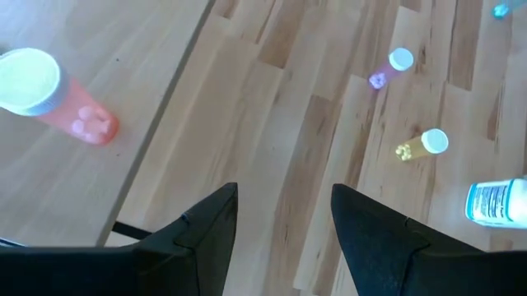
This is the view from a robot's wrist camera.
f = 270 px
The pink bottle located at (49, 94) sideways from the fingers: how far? Left: 9.5 centimeters
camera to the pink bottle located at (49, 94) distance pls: 10.4 centimeters
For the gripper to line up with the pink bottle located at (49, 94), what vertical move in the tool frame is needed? Up: 4.0 centimeters
